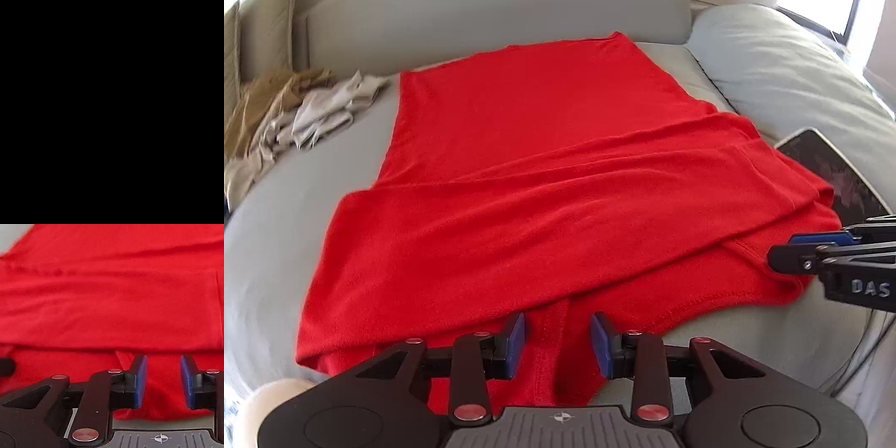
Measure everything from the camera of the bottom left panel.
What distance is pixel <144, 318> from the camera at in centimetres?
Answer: Approx. 21.8 cm
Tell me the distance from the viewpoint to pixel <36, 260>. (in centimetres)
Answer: Approx. 34.9 cm
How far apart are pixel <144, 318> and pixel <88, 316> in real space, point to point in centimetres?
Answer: Approx. 5.4 cm
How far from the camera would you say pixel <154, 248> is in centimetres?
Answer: Approx. 27.0 cm
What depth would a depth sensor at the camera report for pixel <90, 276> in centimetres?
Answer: Approx. 27.3 cm
